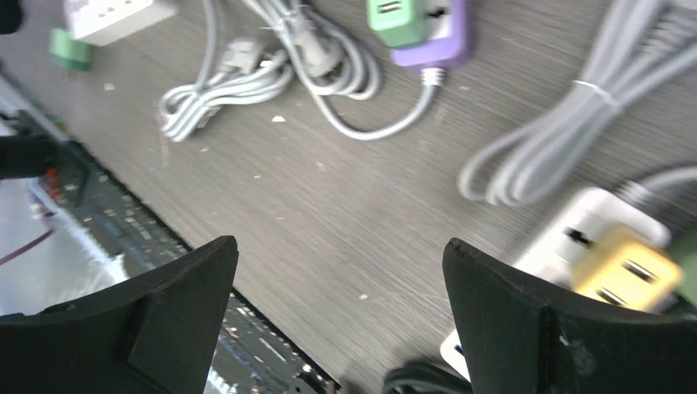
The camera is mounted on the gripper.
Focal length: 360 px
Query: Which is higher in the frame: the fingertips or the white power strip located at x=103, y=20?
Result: the white power strip located at x=103, y=20
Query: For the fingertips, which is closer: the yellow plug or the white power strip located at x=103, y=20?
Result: yellow plug
